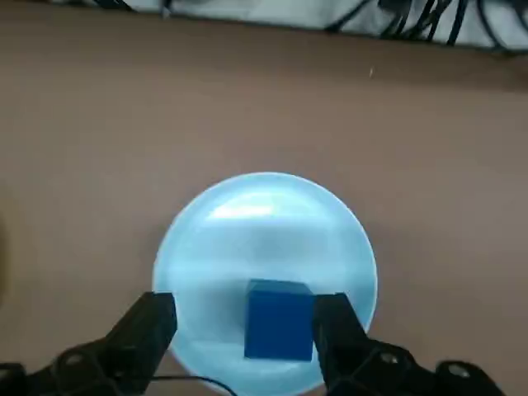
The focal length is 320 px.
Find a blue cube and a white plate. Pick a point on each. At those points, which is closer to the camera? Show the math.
Blue cube: pixel (279, 313), depth ~ 23.7 cm
White plate: pixel (266, 226), depth ~ 28.1 cm
Comparison: 23.7 < 28.1
Closer: blue cube
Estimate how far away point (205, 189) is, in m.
0.28
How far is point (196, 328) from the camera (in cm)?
26.7
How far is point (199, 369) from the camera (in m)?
0.26
